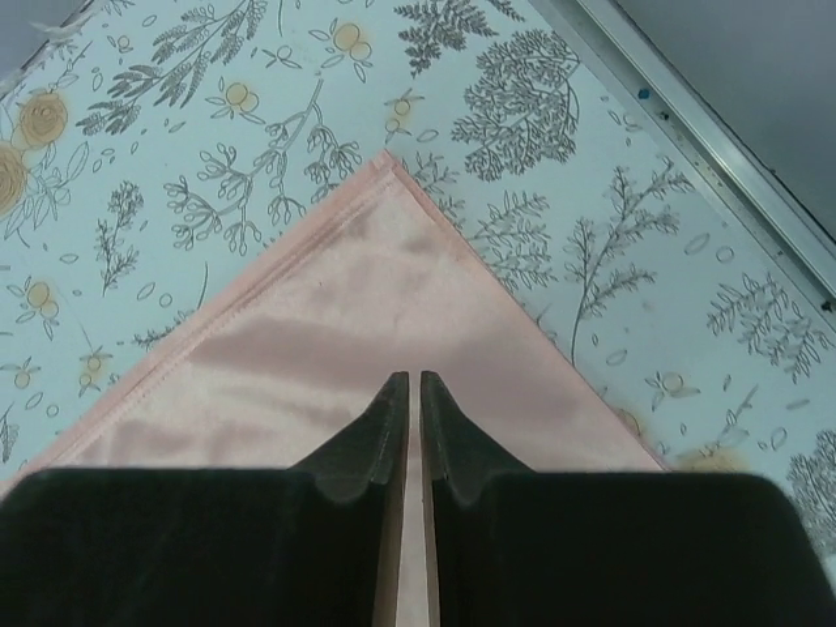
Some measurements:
<question>fingers to the napkin seen at (393,301) how far
Use a full sentence.</question>
<answer>From the fingertips, the distance to the napkin seen at (393,301) comes to 7.8 cm.</answer>
<question>Operator check: the metal rail seen at (692,118) left or right of TCP? Use a full sentence.</question>
<answer>With the gripper as reference, the metal rail seen at (692,118) sits to the right.</answer>
<question>Along the gripper's pointing direction, how far is the fingertip plane from the metal rail seen at (692,118)? Use a full sentence.</question>
<answer>For the fingertips to be even with the metal rail seen at (692,118), the arm must advance 12.0 cm.</answer>
